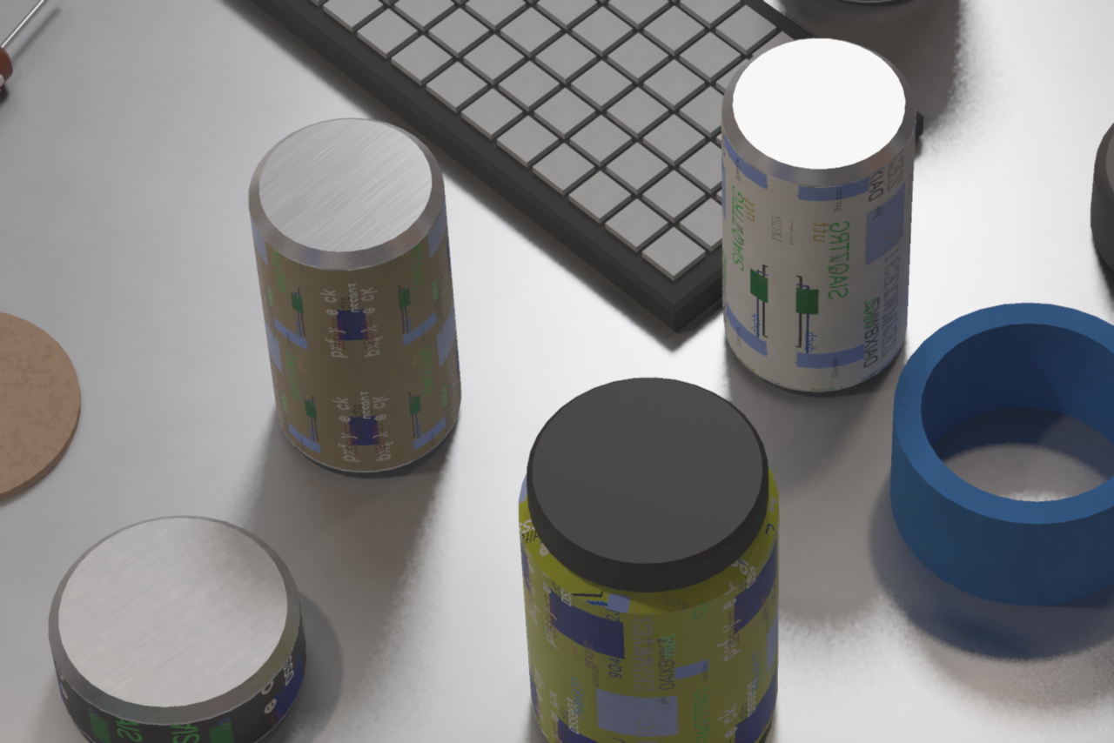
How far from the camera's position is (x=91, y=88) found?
1734 mm

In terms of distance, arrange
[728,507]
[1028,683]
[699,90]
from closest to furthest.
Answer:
[728,507], [1028,683], [699,90]

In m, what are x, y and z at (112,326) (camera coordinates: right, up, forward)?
(-0.161, 0.016, 1.664)

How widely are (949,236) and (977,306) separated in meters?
0.03

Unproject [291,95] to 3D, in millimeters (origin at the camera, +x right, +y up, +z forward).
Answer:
(-100, 104, 1729)

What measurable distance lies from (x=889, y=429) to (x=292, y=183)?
23.7 centimetres

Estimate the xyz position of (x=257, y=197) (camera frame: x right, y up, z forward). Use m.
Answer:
(-0.100, 0.058, 1.541)

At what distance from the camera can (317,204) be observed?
1.54 m

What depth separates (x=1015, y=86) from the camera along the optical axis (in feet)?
5.64

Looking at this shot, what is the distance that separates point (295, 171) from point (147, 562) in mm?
142

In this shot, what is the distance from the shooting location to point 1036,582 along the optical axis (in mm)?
1564

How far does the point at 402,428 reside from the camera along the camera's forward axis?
1599 mm

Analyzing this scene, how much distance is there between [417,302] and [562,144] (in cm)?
15.5

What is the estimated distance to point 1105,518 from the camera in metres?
1.54

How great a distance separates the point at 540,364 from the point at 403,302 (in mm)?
111

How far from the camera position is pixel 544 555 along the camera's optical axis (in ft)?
4.78

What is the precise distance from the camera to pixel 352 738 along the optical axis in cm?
155.2

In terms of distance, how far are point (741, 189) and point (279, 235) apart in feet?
0.52

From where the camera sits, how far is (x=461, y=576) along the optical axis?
5.220ft

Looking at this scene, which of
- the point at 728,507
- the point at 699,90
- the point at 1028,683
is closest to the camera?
the point at 728,507

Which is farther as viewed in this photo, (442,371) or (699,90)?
(699,90)
